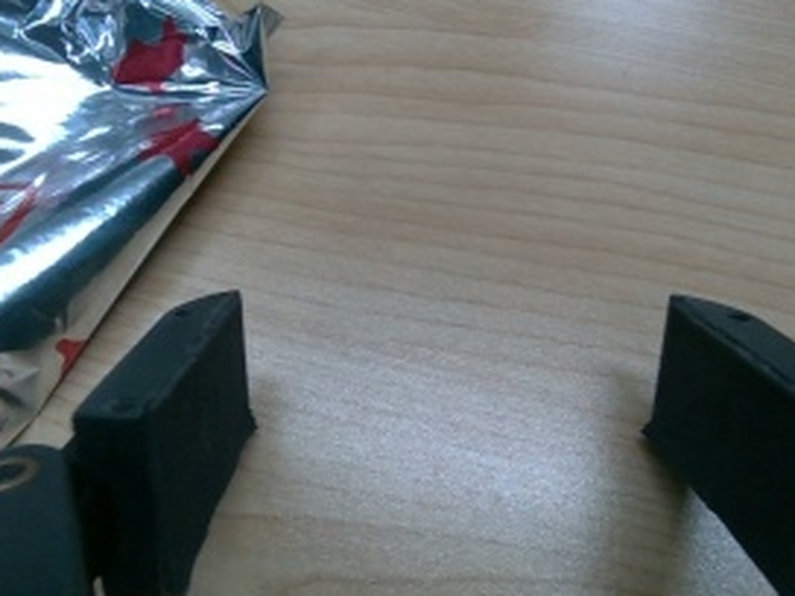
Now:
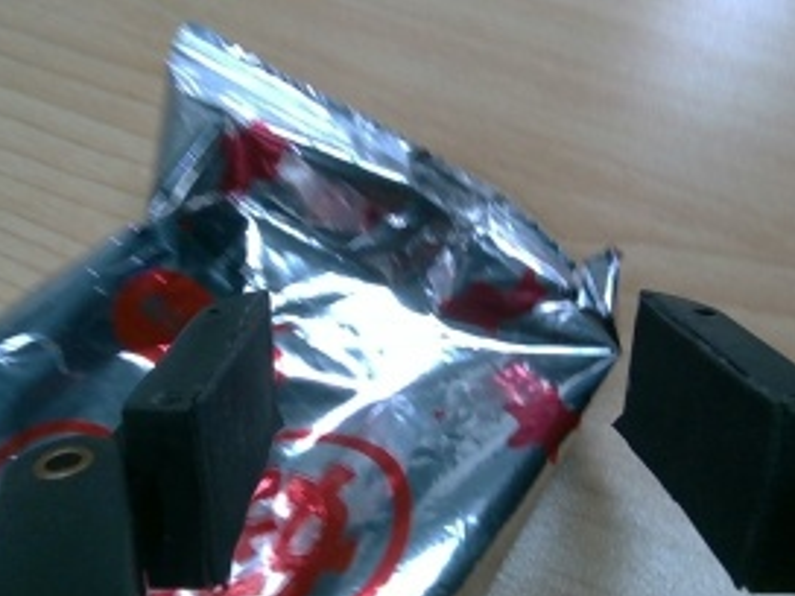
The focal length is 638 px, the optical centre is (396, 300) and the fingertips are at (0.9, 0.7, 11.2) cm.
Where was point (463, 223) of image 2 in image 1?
out of view
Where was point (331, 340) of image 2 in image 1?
[4, 111]
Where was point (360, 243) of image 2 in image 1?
[31, 21]
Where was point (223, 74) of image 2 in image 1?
out of view
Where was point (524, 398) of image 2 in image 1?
[169, 129]
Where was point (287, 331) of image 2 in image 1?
out of view
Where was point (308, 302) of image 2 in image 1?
out of view
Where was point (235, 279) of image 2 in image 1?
out of view
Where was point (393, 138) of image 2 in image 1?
out of view
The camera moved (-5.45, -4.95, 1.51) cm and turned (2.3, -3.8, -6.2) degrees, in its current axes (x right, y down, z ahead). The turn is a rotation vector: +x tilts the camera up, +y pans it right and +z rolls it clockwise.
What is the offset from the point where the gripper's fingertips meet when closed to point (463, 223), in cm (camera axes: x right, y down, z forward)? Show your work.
Same point in image 1: out of view, so can't triangulate
Estimated depth ≈ 12.2 cm
Right of the camera = (x - centre x) · depth / focal length = (463 - 396) · 12.2 / 638 = 1.3 cm
Down from the camera = (y - centre y) · depth / focal length = (223 - 300) · 12.2 / 638 = -1.5 cm
Offset = (right, down, depth) - fingertips = (1.3, -1.5, 12.2) - (0.9, 0.7, 11.2) = (0.4, -2.2, 1.0) cm
If I closed now, would that point be between the fingertips? no
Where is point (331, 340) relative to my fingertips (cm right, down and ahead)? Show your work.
Same point in image 1: (4, 111)
Lens distortion: small
Without the rotation = (4, 111) rotated by (-2.3, 3.8, 6.2) degrees = (84, 108)
Parallax in x = 84 - 331 = -247 px
Pixels from centre = 84 - 396 = -312 px
Depth = (focal length · move right - pixels from centre · move ahead) / parallax = (638 · (-5.45) - (-312) · 1.51) / (-247) = (-3477.1 - (-471.12)) / (-247) = -3005.98 / (-247) = 12.2 cm
Right of the camera = (x - centre x) · depth / focal length = (331 - 396) · 12.2 / 638 = -1.2 cm
Down from the camera = (y - centre y) · depth / focal length = (340 - 300) · 12.2 / 638 = 0.8 cm
Offset = (right, down, depth) - fingertips = (-1.2, 0.8, 12.2) - (0.9, 0.7, 11.2) = (-2.1, 0.1, 1.0) cm
If I closed now, would that point be between the fingertips? maybe
